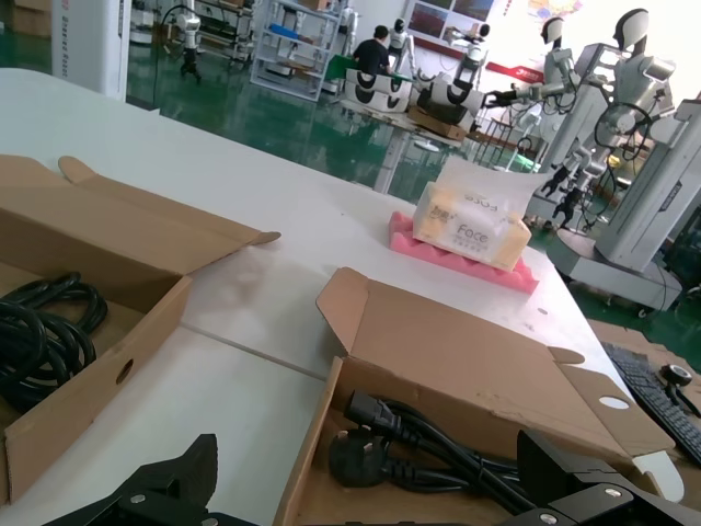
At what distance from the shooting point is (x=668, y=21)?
3746 mm

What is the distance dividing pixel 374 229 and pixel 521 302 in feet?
0.821

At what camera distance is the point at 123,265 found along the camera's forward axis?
36.2 centimetres

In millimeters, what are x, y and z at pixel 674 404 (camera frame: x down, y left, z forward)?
(390, -895, 1180)

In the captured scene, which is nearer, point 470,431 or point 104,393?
point 104,393

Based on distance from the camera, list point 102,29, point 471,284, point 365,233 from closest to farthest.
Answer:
point 471,284, point 365,233, point 102,29

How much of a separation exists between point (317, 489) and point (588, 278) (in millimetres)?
2435

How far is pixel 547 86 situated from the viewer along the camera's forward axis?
2976mm

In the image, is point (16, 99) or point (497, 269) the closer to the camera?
point (497, 269)

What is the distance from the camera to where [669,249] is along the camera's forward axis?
9.444 feet

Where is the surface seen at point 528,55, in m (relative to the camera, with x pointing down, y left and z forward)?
(-2.876, -2.417, 5.837)

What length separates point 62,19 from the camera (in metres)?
2.164

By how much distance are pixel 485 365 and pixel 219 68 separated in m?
6.660

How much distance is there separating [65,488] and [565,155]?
3.101 metres

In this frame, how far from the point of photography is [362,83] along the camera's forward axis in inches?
76.16

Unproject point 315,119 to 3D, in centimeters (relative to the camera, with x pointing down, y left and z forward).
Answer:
(-172.4, 43.3, 510.3)

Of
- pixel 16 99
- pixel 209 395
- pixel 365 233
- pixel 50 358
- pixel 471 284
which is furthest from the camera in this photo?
pixel 16 99

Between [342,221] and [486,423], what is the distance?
1.396 ft

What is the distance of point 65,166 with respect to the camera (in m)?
0.541

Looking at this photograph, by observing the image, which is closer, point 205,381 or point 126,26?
point 205,381

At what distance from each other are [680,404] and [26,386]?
4.968 ft

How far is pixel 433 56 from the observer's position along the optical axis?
6193 millimetres

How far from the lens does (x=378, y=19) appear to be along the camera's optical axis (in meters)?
5.991
